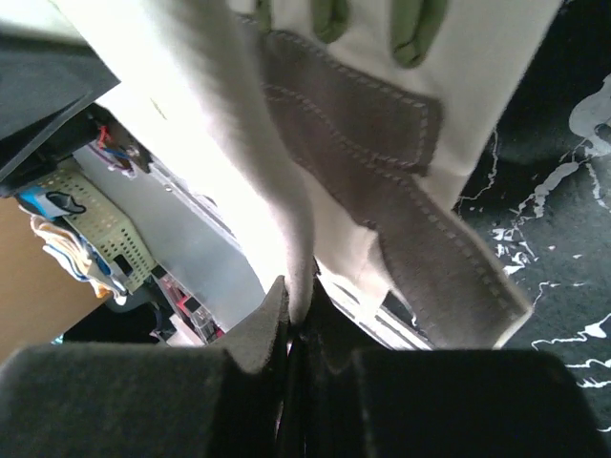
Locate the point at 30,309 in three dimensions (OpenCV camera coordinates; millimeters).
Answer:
(-821, 228, 1100)

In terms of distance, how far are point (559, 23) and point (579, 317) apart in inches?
4.47

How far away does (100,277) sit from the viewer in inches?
29.07

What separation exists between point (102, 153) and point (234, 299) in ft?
0.881

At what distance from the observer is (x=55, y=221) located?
2.295 ft

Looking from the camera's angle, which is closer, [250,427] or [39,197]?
[250,427]

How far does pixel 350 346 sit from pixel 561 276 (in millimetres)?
112

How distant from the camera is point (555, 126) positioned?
0.367 feet

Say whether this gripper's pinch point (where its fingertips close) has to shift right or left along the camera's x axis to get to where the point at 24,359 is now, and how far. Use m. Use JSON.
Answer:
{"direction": "left", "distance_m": 0.023}

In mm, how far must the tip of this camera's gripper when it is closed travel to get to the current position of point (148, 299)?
2740

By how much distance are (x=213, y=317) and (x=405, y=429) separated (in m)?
0.817

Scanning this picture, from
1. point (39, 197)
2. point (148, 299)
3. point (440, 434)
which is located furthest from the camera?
point (148, 299)

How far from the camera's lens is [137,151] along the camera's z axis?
0.392 m

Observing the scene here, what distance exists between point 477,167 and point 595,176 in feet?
0.119

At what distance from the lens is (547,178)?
0.124 metres

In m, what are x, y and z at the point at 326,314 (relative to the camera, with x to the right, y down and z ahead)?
(0.005, 0.022, 0.099)

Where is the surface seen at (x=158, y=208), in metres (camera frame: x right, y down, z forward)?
(-0.203, -0.034, 0.516)

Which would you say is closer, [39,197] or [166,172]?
[166,172]

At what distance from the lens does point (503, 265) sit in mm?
161

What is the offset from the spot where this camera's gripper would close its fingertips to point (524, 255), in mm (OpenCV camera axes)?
(90, -11, 0)

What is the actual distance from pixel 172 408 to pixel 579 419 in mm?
33

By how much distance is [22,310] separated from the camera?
1.081 m

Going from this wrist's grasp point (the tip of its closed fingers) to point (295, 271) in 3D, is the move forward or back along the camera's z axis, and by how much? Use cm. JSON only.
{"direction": "back", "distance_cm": 4.2}

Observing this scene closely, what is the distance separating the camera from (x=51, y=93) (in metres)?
0.127

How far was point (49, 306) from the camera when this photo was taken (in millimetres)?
1141

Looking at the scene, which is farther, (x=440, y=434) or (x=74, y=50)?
(x=74, y=50)

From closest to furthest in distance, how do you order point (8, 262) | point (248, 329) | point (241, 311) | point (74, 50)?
point (248, 329)
point (74, 50)
point (241, 311)
point (8, 262)
